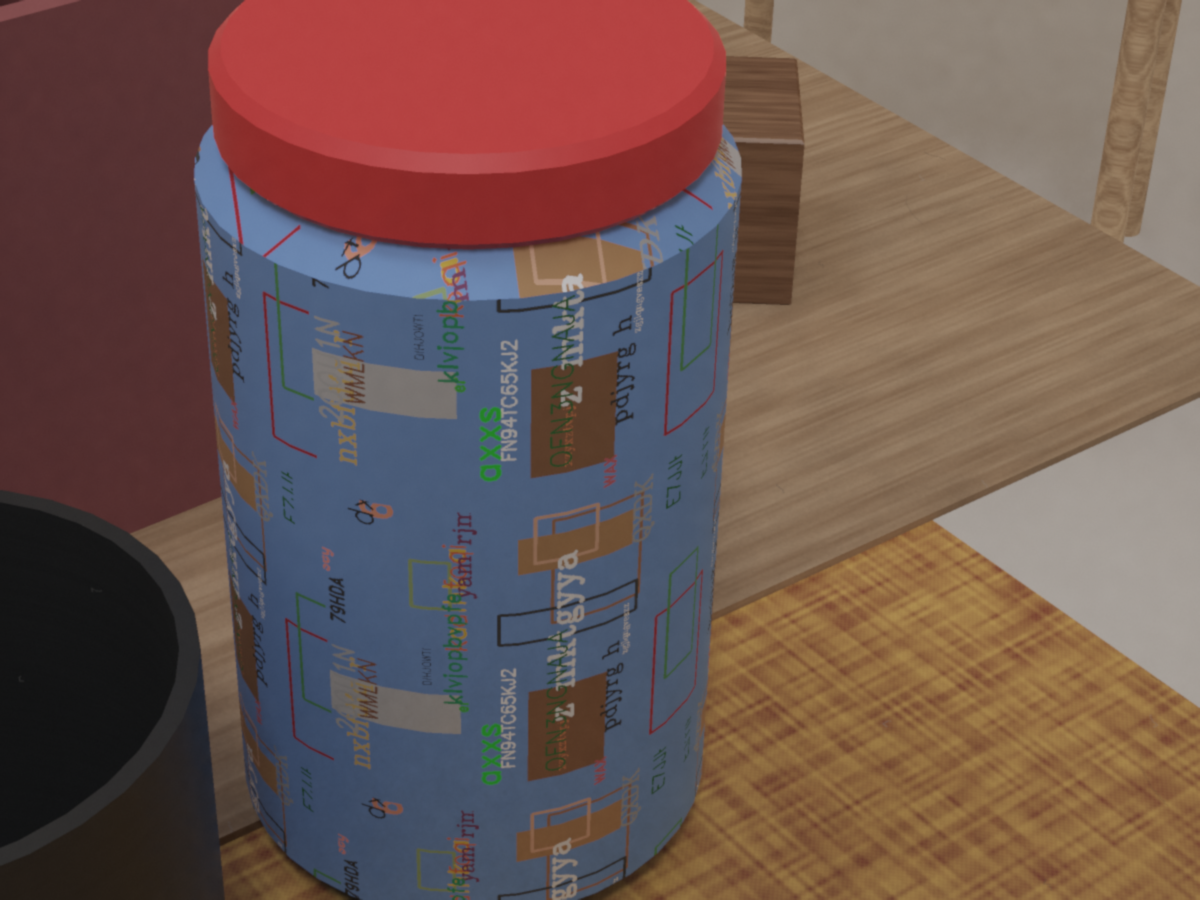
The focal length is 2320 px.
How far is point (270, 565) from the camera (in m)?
0.36
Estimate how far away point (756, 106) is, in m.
0.56
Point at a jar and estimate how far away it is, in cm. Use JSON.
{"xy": [470, 428], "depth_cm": 33.4}
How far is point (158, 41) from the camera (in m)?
0.43
